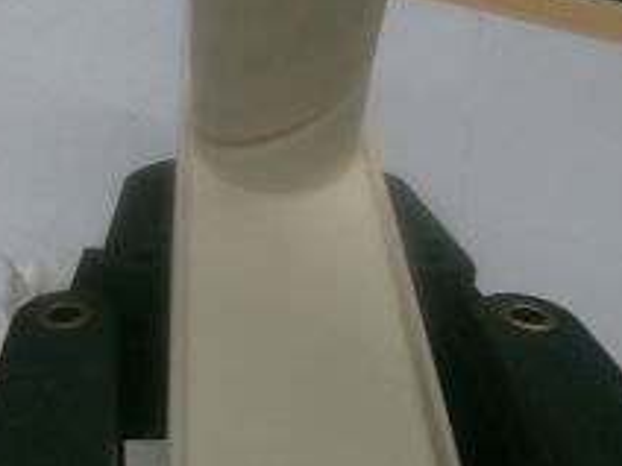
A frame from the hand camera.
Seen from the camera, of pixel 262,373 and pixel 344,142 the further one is pixel 344,142.
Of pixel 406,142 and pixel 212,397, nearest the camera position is pixel 212,397.
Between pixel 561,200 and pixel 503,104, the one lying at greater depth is pixel 503,104.
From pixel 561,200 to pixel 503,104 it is fifty-six millimetres.
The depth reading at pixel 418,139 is two hundred forty-eight millimetres.
